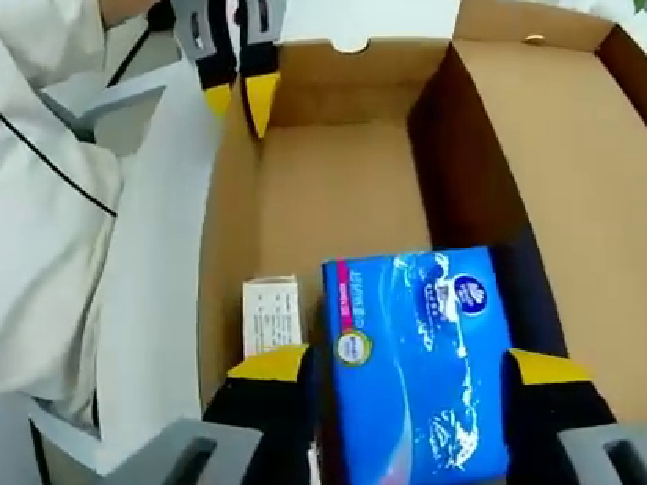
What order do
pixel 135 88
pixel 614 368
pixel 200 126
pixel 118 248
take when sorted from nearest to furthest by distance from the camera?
pixel 614 368 < pixel 118 248 < pixel 200 126 < pixel 135 88

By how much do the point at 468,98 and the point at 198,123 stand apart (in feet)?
0.843

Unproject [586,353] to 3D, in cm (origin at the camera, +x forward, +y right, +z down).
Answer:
(10.6, 11.1, 5.5)

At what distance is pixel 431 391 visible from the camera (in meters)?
0.140

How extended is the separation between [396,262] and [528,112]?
0.123 m

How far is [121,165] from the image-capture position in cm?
40.3

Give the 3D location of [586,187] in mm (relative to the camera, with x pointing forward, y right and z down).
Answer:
(136, 141, -27)

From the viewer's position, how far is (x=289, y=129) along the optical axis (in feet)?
0.925

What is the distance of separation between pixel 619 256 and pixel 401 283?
118mm

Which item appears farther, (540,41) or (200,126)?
(200,126)

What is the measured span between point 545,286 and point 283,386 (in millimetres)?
117

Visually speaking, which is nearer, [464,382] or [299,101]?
[464,382]

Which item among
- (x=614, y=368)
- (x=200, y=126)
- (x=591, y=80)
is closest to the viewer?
(x=614, y=368)

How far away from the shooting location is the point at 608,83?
0.165m

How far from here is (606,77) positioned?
0.168 meters

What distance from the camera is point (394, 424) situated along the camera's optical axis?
0.135m

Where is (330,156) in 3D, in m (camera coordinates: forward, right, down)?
(0.268, 0.005, -0.071)

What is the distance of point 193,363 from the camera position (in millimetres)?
215

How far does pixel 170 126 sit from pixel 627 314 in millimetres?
403

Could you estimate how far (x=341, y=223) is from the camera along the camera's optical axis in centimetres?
24.4

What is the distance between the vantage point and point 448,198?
236mm

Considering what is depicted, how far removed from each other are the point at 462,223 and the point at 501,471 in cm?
16.4

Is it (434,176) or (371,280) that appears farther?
(434,176)
